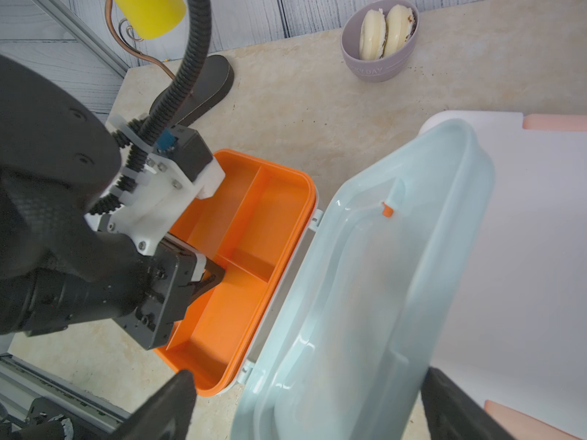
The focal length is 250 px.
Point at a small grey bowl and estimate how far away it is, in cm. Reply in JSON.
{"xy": [376, 70], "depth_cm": 37.4}
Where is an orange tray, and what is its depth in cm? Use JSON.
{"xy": [246, 225], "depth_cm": 28.4}
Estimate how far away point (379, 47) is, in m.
0.365
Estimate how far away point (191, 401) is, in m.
0.091
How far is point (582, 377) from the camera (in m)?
0.131
